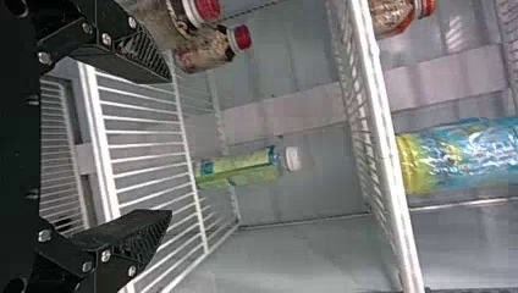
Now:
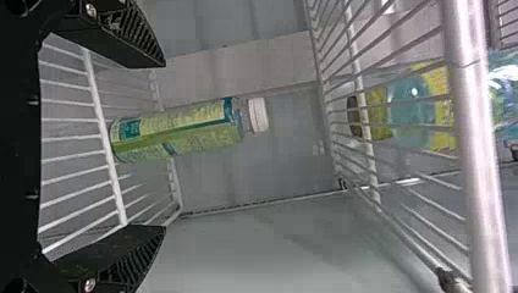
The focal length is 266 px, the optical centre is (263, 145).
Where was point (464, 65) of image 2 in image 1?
[384, 157]
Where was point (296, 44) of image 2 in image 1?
[328, 93]
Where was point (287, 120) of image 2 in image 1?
[323, 153]
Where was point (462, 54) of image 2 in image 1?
[381, 152]
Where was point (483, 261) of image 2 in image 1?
[405, 266]
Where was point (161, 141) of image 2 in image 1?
[226, 176]
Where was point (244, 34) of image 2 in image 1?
[288, 86]
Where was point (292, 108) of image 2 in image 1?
[327, 143]
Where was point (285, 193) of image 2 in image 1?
[322, 213]
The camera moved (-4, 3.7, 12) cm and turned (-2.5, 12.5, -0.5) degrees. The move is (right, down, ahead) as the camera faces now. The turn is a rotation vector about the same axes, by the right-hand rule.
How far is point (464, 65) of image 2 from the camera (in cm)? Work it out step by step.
In image 1: (384, 157)
Lens distortion: small
Without the rotation = (384, 157) rotated by (2.5, -12.5, 0.5) degrees = (319, 146)
Shift in x = 319 - 464 = -145 px
Pixels from centre = 319 - 263 = 56 px
Depth = (focal length * move right - pixels from centre * move ahead) / shift = (266 * (-4) - 56 * 12) / (-145) = (-1064 - 672) / (-145) = -1736 / (-145) = 12.0 cm
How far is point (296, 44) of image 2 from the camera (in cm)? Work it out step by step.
In image 1: (328, 93)
Lens distortion: small
Without the rotation = (328, 93) rotated by (2.5, -12.5, 0.5) degrees = (270, 83)
Shift in y = 83 - 44 = 39 px
Pixels from centre = 83 - 145 = -62 px
Depth = (focal length * move down - pixels from centre * move ahead) / shift = (266 * 3.7 - (-62) * 12) / 39 = (984.2 - (-744)) / 39 = 1728.2 / 39 = 44.3 cm
